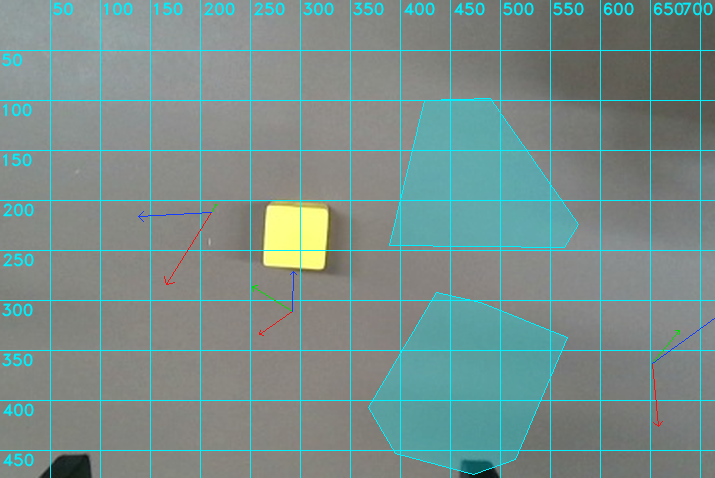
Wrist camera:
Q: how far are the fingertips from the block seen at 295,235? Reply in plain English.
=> 13.4 in.
